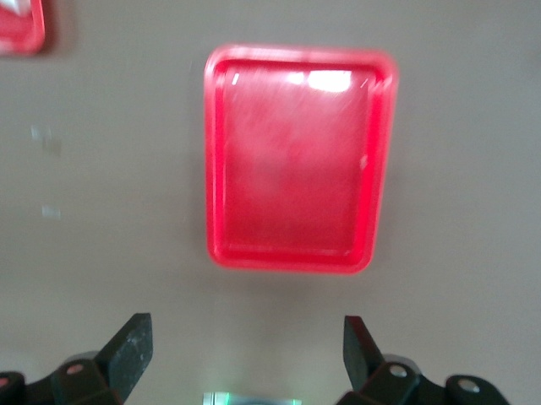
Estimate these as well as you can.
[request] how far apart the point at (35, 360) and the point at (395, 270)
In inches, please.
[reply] approximately 28.1 inches
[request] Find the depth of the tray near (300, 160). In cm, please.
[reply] approximately 51.2 centimeters
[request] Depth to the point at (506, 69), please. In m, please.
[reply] approximately 0.465 meters
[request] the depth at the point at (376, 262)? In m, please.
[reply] approximately 0.557 meters
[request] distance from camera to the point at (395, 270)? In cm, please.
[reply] approximately 56.0 centimeters
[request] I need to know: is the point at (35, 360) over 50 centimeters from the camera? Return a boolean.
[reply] true
